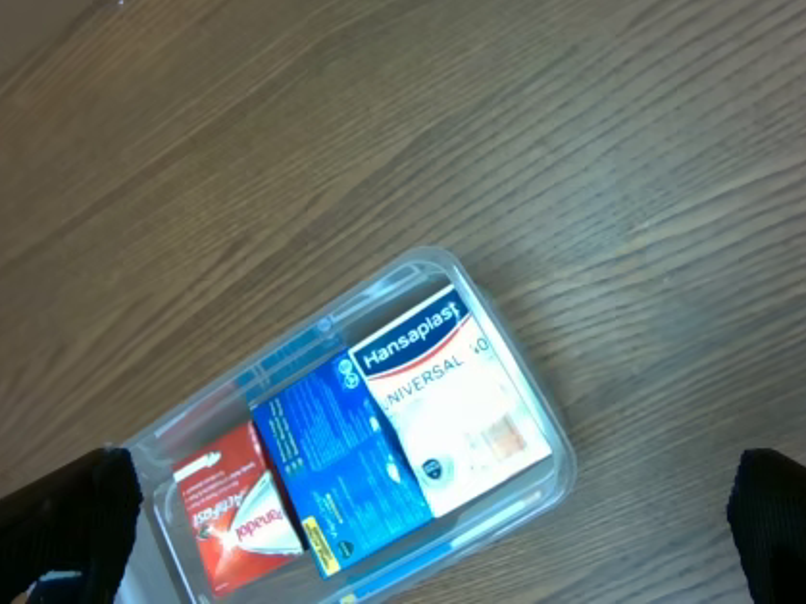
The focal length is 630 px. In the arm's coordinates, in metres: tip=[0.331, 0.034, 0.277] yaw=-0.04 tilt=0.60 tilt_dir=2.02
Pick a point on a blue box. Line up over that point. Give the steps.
Blue box: at (326, 431)
Where the gripper would land: (578, 360)
Error right in the image ~ -0.145 m
Error up in the image ~ -0.044 m
Image right, in the arm's axes = (cos(yaw), sin(yaw)) = (cos(-0.04), sin(-0.04)) = (0.999, -0.040)
Image up, in the arm's axes = (-sin(yaw), cos(yaw)) = (0.040, 0.999)
Move = error right * image right + error up * image up = -0.145 * (0.999, -0.040) + (-0.044) * (0.040, 0.999) = (-0.147, -0.038) m
New position = tip + move = (0.331, 0.034) + (-0.147, -0.038) = (0.184, -0.004) m
Distance to move = sqrt((-0.147)**2 + (-0.038)**2) = 0.152 m
Lined up before the move (within 0.02 m)? 0.152 >= 0.02, so no
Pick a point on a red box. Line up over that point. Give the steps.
Red box: at (245, 535)
Where the gripper would land: (578, 360)
Error right in the image ~ -0.202 m
Error up in the image ~ -0.112 m
Image right, in the arm's axes = (cos(yaw), sin(yaw)) = (cos(-0.04), sin(-0.04)) = (0.999, -0.040)
Image up, in the arm's axes = (-sin(yaw), cos(yaw)) = (0.040, 0.999)
Move = error right * image right + error up * image up = -0.202 * (0.999, -0.040) + (-0.112) * (0.040, 0.999) = (-0.206, -0.104) m
New position = tip + move = (0.331, 0.034) + (-0.206, -0.104) = (0.125, -0.070) m
Distance to move = sqrt((-0.206)**2 + (-0.104)**2) = 0.231 m
Lined up before the move (within 0.02 m)? 0.231 >= 0.02, so no
